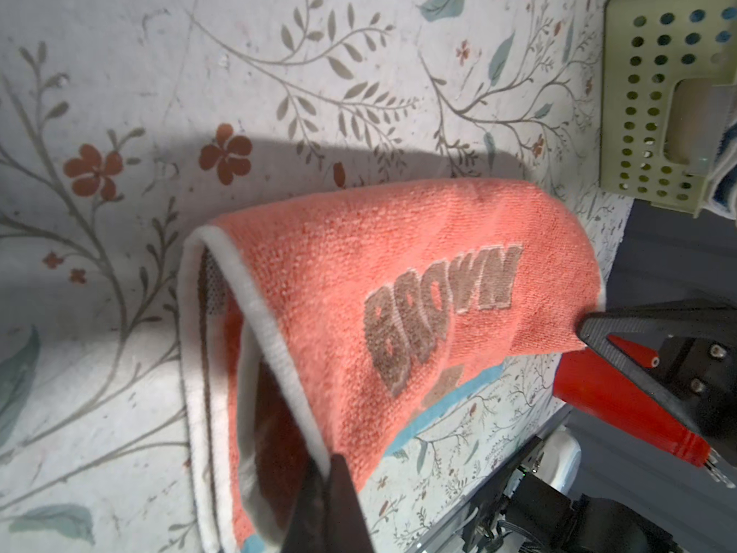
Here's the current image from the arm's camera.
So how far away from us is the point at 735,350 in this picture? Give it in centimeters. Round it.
~22 cm
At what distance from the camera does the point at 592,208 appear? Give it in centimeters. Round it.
~43 cm
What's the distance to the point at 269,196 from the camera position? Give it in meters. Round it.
~0.12 m
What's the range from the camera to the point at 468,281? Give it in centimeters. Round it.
~20 cm
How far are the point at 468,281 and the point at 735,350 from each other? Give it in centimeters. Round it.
~15 cm
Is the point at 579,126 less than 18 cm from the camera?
no
